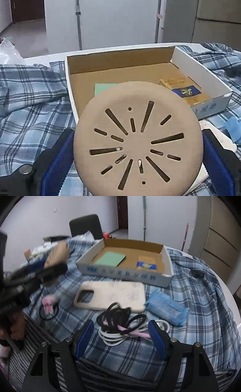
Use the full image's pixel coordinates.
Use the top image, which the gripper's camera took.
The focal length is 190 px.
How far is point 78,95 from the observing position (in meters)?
0.304

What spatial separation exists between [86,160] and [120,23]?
1412 millimetres

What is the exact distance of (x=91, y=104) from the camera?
0.114 meters

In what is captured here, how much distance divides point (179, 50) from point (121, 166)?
0.338m

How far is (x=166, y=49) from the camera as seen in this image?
39.3 cm

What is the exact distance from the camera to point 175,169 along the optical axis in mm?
95

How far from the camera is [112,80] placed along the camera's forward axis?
0.342 meters

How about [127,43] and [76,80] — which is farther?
[127,43]

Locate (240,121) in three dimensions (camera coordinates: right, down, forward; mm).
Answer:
(165, 36, 221)

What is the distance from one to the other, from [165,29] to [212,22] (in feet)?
1.660

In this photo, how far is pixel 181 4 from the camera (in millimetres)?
1124

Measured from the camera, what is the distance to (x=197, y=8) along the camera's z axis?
94.4 centimetres

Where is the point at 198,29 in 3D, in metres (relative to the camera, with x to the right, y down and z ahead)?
(0.473, -0.414, 1.021)

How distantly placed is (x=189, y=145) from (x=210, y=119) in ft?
0.665

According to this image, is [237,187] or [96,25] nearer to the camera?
[237,187]

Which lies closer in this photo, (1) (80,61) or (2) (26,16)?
(1) (80,61)

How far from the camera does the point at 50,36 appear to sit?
131.4 cm

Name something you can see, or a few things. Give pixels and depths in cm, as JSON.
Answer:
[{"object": "round tan slotted disc", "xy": [137, 147], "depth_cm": 10.5}, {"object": "open cardboard box", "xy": [208, 107], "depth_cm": 25.5}]
